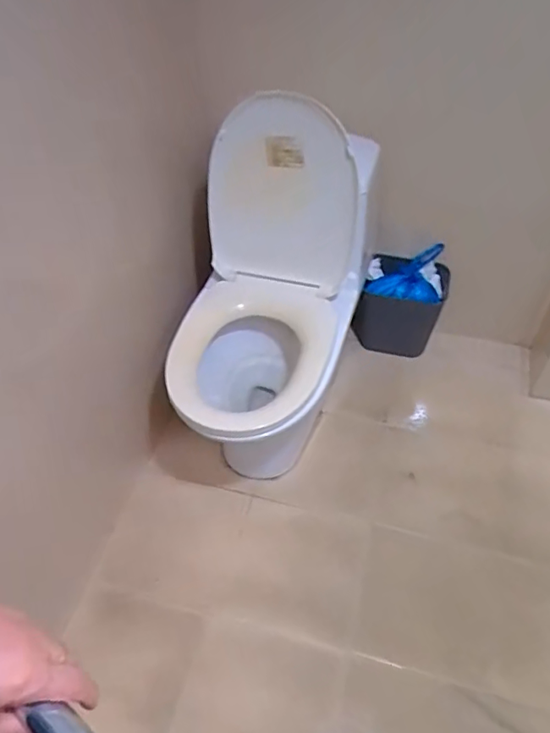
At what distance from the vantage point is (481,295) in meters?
1.671

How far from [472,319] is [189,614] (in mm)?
1152

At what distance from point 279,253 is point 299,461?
1.785 feet

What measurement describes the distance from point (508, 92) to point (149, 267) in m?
0.979

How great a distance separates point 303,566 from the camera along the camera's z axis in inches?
52.81

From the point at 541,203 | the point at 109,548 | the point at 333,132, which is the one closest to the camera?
the point at 333,132

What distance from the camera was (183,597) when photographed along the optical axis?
4.143ft

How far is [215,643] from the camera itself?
1.200 metres

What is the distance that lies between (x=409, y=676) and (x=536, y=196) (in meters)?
1.287

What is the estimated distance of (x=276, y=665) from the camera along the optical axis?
1.175 meters

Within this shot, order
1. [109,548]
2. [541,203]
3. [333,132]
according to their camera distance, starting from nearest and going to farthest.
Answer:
[333,132], [109,548], [541,203]

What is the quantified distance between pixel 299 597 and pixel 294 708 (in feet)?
0.761

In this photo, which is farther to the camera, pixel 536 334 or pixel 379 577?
pixel 536 334

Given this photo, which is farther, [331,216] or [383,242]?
[383,242]

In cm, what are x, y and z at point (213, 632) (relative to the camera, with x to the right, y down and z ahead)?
(-13.3, 57.7, 121.8)

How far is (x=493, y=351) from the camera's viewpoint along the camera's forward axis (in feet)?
5.544

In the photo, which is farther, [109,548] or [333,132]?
[109,548]

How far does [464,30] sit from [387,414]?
0.961m

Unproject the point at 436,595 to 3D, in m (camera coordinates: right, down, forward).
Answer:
(0.365, 0.519, 1.271)

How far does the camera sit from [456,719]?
3.579 feet

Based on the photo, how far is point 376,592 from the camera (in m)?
1.288

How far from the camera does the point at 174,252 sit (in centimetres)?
125.5

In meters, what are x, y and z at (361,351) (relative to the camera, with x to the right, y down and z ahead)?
(0.266, -0.045, 1.719)
